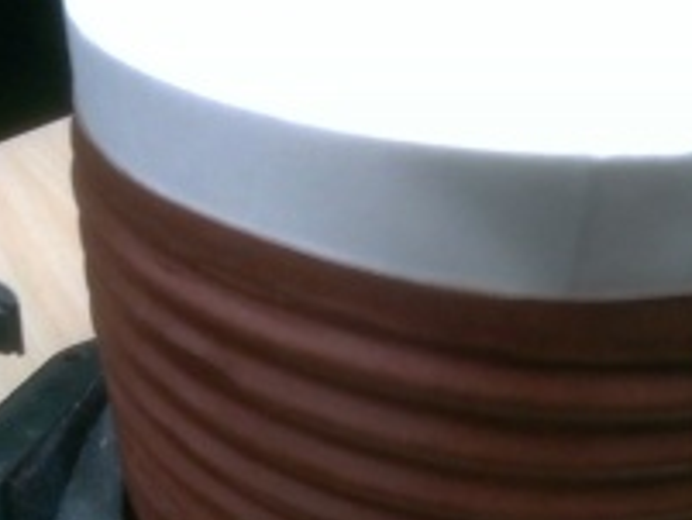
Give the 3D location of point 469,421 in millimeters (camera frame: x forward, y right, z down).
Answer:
(44, 7, 10)

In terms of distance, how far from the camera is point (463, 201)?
3.9 cm

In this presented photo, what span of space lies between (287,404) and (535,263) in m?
0.018

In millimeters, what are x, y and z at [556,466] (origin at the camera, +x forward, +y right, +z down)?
(45, 13, 13)

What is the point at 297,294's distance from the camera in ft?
0.143

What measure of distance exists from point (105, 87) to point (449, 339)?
0.026m

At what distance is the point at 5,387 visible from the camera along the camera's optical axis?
332 millimetres

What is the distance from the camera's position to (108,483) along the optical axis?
0.072m

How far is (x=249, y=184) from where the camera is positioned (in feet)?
0.138

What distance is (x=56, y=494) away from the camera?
7.0 centimetres

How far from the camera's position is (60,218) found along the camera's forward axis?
43.1cm

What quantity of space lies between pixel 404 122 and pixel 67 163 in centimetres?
47.5

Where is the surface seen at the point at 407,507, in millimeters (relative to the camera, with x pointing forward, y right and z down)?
(47, 4, 16)

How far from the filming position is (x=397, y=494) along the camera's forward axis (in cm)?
4.7

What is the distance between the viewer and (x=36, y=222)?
0.432 m
